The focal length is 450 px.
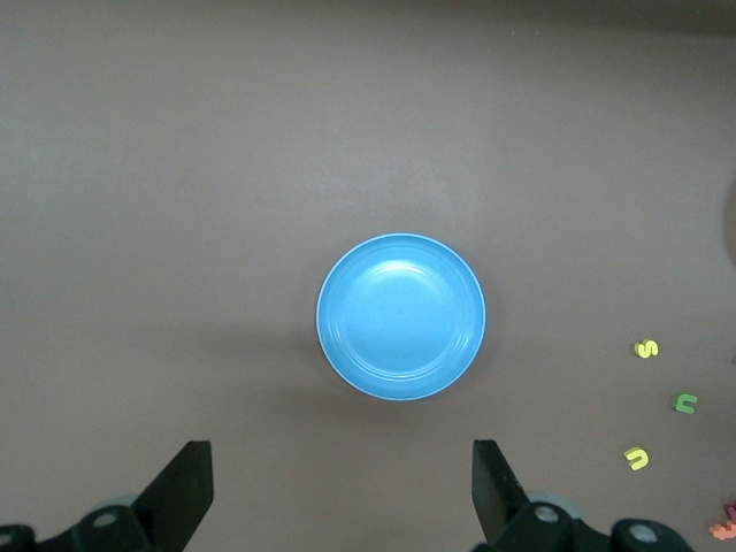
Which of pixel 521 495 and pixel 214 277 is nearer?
pixel 521 495

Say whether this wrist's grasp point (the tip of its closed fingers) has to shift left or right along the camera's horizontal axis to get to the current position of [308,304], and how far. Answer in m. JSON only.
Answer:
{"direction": "left", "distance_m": 0.066}

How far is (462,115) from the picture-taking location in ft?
1.74

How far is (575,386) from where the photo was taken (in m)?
0.56

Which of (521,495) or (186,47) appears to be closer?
(521,495)

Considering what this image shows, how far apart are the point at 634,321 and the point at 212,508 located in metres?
0.58

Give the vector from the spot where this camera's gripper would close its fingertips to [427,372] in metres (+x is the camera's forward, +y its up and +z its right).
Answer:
(0.376, -0.048, 0.078)

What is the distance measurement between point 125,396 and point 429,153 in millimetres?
475

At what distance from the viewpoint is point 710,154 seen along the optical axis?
538 millimetres

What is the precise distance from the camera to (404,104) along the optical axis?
527 mm

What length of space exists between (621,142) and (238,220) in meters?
0.47

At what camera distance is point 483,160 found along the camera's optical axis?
534 millimetres

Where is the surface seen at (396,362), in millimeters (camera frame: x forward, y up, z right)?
(542, -99, 30)

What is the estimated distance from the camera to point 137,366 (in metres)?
0.54

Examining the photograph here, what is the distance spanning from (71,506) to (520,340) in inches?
23.49

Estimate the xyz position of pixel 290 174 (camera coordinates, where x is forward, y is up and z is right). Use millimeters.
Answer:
(531, 128, -97)

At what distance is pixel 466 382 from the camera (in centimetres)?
55.3

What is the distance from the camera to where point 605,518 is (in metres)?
0.57

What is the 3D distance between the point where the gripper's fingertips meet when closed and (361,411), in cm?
40.0

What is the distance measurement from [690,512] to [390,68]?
675 millimetres

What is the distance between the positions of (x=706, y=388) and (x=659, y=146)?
309mm

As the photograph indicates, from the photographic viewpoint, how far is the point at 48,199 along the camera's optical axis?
527 mm

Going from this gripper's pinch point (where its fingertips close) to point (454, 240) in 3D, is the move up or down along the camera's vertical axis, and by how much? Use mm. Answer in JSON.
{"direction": "up", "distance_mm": 111}

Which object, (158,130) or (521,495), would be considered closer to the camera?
(521,495)

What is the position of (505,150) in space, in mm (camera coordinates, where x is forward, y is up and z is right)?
(534, 158, 161)
